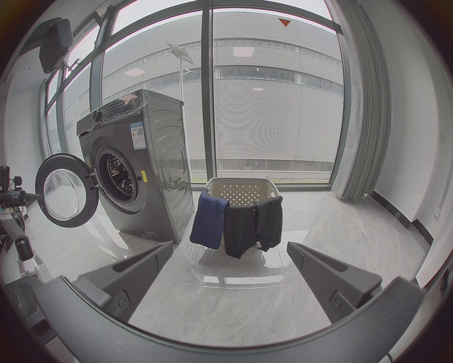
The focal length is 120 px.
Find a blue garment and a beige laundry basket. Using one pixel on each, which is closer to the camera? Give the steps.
Blue garment: at (208, 220), depth ≈ 55.1 cm
Beige laundry basket: at (241, 192), depth ≈ 79.3 cm
Comparison: 55.1 < 79.3
Answer: blue garment
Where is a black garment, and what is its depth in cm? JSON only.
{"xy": [252, 221], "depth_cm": 55.0}
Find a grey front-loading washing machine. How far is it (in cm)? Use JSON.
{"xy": [136, 165], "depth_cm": 46.6}
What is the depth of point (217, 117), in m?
1.074
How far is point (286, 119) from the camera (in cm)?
104.5
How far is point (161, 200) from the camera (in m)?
0.535
